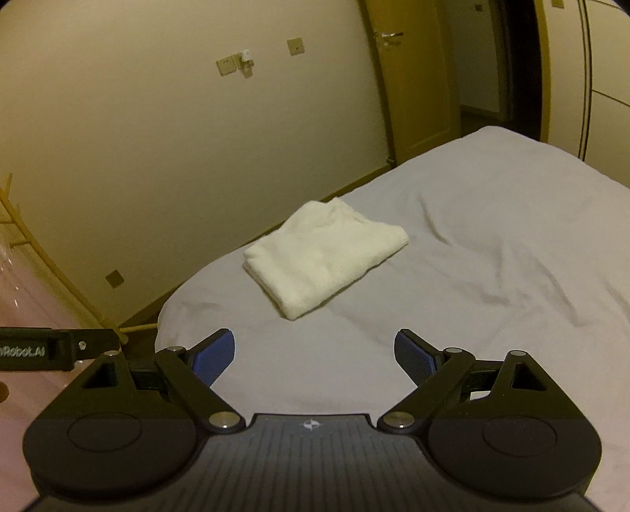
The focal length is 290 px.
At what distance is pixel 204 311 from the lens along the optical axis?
0.61 metres

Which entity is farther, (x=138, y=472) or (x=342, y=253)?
(x=342, y=253)

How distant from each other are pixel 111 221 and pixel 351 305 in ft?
3.89

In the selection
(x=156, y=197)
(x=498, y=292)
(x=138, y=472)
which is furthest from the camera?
(x=156, y=197)

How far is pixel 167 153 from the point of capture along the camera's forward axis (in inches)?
43.50

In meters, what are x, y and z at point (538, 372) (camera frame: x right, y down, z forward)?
(0.070, 0.032, 0.066)

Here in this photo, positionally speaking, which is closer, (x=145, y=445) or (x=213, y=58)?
(x=145, y=445)

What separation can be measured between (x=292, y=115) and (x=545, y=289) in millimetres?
1263

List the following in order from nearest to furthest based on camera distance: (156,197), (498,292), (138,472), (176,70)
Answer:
(138,472), (498,292), (176,70), (156,197)

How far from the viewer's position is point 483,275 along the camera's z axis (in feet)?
1.76

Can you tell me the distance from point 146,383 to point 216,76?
51.77 inches

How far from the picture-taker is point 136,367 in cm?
7.7

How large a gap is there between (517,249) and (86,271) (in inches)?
67.63

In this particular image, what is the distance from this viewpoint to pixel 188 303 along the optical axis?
63.9cm

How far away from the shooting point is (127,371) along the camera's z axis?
0.07 metres

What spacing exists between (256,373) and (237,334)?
3.75 inches

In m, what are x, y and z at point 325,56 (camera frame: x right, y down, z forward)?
(0.067, -1.035, 1.151)

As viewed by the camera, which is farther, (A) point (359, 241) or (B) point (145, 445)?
(A) point (359, 241)

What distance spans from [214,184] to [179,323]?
884 millimetres

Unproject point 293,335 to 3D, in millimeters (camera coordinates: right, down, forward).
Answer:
(-33, 125, 547)

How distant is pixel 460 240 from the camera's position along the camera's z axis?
0.61 m

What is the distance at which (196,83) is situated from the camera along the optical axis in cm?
98.7

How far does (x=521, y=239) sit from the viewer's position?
0.55 m
